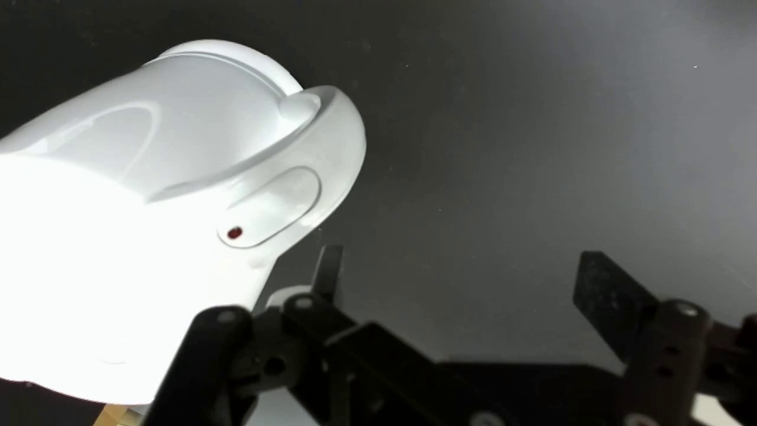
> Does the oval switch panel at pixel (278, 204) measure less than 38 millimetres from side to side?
yes
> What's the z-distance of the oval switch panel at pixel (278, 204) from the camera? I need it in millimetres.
153
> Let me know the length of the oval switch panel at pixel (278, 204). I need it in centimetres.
4.0
